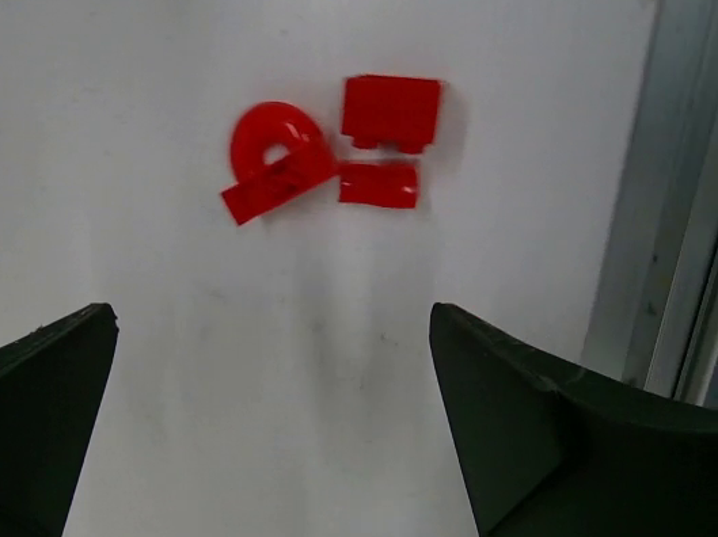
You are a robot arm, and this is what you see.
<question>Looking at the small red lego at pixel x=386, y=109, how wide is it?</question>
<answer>21 mm.</answer>
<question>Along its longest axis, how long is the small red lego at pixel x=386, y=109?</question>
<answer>30 mm.</answer>
